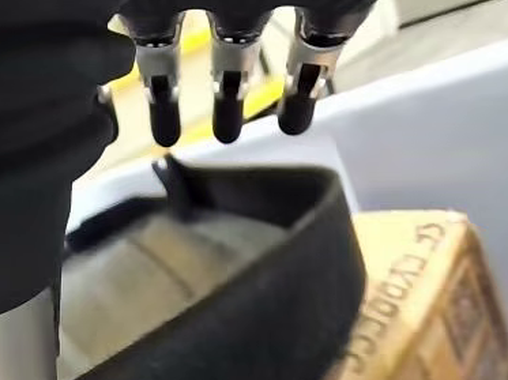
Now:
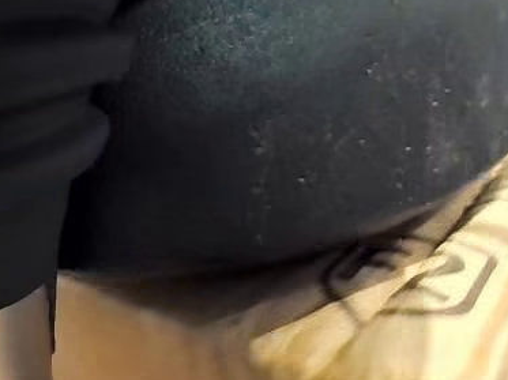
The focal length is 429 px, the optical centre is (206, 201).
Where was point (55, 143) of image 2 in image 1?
on the gripper
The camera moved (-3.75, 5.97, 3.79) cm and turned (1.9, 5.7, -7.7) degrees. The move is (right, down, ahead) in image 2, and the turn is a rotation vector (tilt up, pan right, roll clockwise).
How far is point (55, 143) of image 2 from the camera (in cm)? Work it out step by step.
Match in image 1: it moves with the camera, so can't triangulate
Depth ≈ 5.9 cm
